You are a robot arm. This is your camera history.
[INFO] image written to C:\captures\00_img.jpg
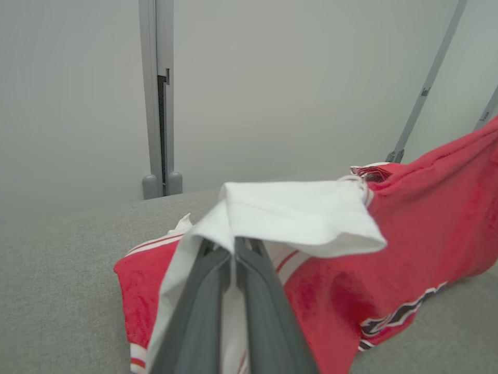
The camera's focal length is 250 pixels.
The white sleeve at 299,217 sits 9.7 cm from the camera.
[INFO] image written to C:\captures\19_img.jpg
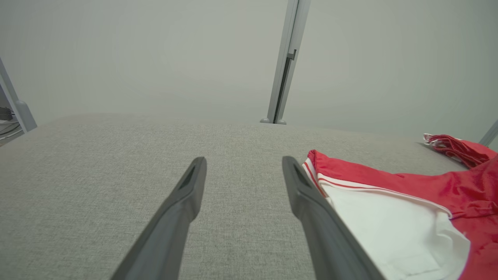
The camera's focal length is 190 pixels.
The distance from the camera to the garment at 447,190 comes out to 26.5 cm.
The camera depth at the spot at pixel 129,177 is 23.8 cm.
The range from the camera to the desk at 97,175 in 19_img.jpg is 23.7 cm.
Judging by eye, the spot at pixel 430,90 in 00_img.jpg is 107.2 cm from the camera.
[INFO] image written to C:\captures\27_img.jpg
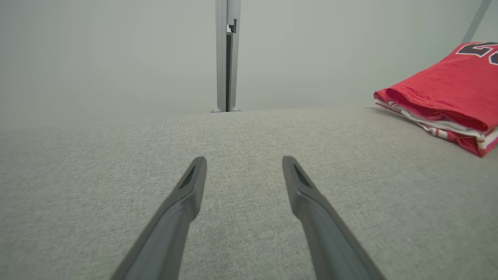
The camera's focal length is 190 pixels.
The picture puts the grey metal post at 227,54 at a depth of 60.0 cm.
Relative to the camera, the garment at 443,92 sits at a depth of 33.0 cm.
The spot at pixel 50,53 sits 45.4 cm from the camera.
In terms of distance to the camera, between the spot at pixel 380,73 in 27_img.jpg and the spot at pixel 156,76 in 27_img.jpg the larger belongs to the spot at pixel 380,73 in 27_img.jpg.
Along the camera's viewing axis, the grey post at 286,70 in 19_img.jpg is 71.4 cm out.
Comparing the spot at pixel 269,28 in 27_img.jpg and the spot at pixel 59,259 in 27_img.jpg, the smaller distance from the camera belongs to the spot at pixel 59,259 in 27_img.jpg.
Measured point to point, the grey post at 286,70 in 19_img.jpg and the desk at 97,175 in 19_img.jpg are 66.7 cm apart.
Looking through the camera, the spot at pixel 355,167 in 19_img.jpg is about 26.9 cm away.
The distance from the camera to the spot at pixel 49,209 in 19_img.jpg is 18.9 cm.
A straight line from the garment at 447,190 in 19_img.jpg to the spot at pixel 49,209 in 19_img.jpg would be 50.6 cm long.
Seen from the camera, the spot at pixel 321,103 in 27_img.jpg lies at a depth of 77.5 cm.
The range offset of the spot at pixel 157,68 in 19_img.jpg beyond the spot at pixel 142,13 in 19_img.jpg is 9.2 cm.
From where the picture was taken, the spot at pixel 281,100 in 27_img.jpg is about 72.0 cm away.
